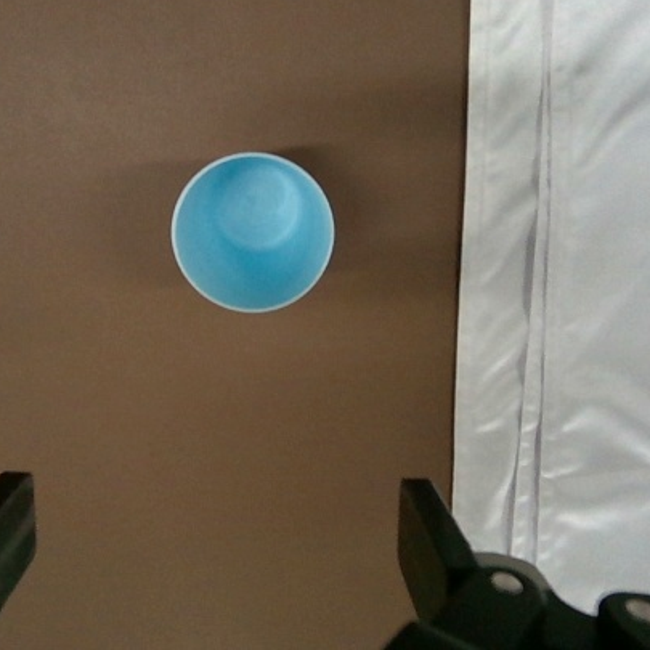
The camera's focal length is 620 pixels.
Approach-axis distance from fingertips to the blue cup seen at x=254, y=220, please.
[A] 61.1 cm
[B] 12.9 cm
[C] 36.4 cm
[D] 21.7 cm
D
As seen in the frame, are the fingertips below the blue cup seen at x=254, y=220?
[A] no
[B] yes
B
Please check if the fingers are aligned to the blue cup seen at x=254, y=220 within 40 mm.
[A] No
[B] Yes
A
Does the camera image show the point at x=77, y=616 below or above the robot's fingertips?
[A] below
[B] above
A
